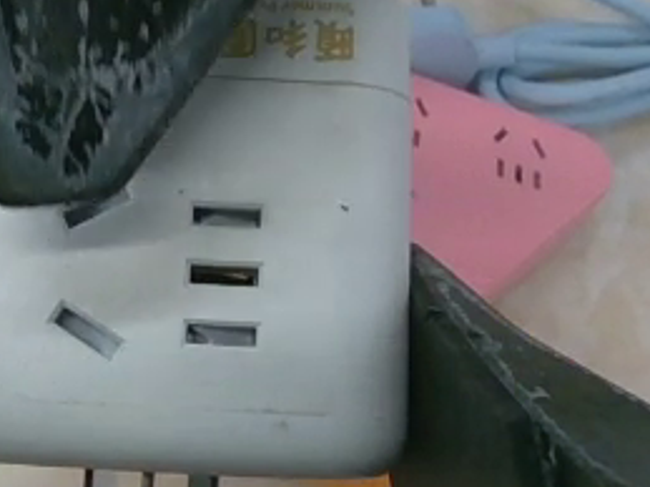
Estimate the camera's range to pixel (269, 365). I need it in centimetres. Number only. 11.7
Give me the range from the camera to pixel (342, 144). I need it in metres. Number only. 0.120
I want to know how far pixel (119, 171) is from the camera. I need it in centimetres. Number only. 9.9
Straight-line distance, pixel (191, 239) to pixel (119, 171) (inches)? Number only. 0.8
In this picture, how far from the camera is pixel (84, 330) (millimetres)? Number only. 114
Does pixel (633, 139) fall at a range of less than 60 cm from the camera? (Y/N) Y
